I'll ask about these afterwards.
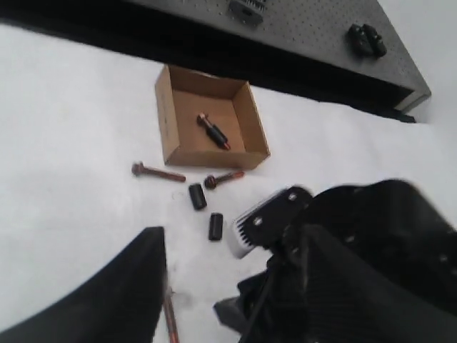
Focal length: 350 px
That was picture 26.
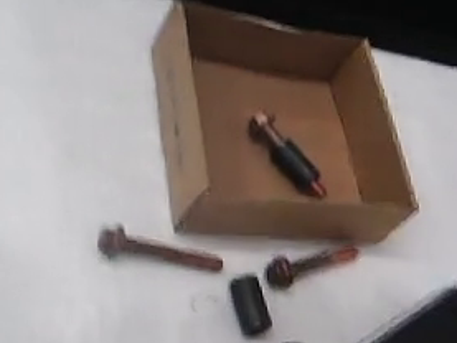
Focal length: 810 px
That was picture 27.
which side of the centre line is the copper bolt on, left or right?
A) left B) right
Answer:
A) left
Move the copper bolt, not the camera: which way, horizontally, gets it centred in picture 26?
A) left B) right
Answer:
B) right
